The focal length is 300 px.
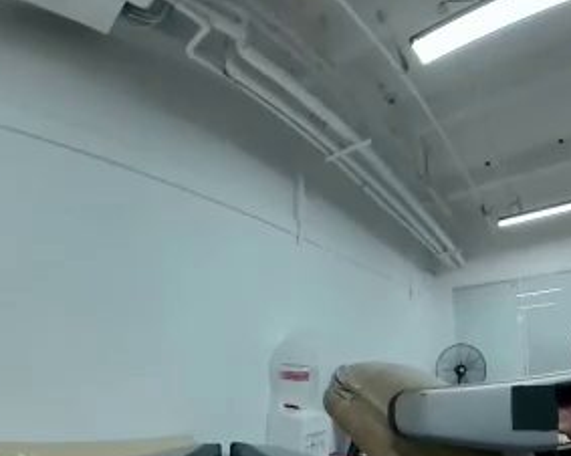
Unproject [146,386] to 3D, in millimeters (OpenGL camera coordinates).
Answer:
(-718, -817, -1333)

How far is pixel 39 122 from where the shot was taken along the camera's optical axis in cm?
134.1

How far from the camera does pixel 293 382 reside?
6.307 ft

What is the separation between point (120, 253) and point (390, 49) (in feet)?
9.532

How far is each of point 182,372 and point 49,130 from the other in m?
1.566

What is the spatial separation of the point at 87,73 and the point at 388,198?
298.1cm

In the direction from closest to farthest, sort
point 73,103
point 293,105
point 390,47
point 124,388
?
point 124,388 < point 73,103 < point 293,105 < point 390,47

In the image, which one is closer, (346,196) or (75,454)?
(75,454)

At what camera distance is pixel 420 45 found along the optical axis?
1.913 meters

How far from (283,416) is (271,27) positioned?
2.765m

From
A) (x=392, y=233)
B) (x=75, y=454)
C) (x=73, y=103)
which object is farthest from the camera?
(x=392, y=233)

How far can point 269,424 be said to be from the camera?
1841 millimetres

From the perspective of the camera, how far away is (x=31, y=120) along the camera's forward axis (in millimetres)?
1308

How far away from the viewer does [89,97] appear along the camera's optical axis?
5.317ft

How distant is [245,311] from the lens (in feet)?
6.610

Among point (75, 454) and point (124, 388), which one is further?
point (124, 388)

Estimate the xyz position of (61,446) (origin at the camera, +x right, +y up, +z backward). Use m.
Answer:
(-0.934, -0.901, -0.850)

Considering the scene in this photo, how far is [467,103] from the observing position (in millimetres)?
3672

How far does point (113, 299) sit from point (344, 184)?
2954mm

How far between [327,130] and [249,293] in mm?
1535

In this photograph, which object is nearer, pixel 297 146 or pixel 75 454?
pixel 75 454

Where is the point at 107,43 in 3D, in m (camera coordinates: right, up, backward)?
(-1.161, 1.364, -1.843)

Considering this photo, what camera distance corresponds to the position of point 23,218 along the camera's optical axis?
3.760 feet
